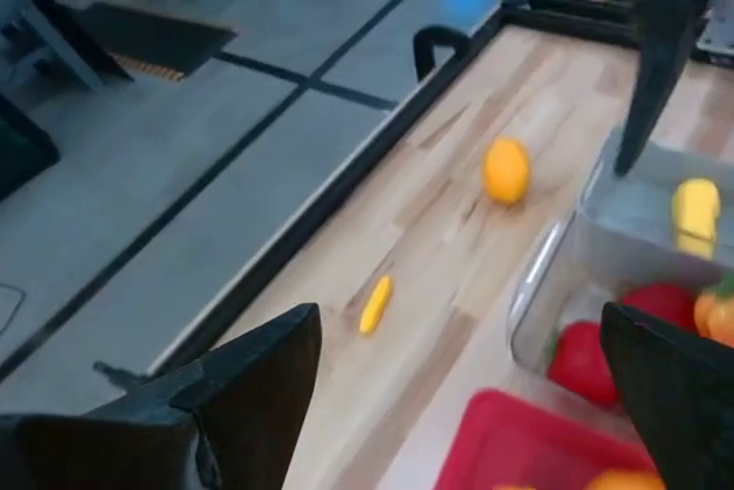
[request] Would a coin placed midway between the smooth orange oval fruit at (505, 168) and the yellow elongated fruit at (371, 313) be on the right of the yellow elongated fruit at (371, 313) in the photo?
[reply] yes
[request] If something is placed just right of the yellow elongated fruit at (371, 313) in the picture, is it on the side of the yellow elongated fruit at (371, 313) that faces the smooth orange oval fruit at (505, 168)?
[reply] yes
